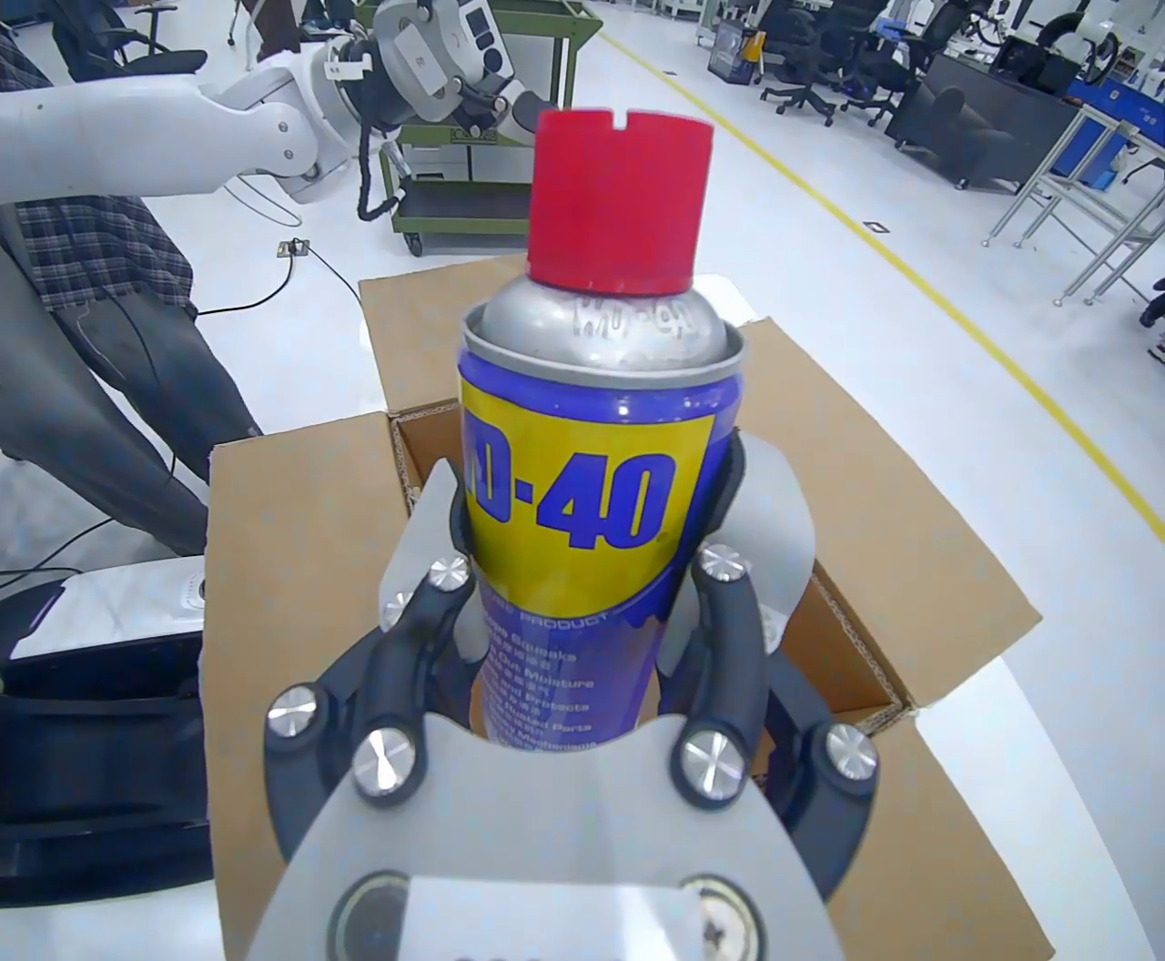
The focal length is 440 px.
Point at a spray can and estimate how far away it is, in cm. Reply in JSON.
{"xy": [601, 375], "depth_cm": 7.4}
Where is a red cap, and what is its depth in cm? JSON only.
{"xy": [616, 201], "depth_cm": 7.2}
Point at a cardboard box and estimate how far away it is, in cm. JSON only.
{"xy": [907, 605], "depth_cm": 25.7}
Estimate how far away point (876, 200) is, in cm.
232.7
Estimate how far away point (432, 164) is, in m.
1.611
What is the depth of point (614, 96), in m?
2.602
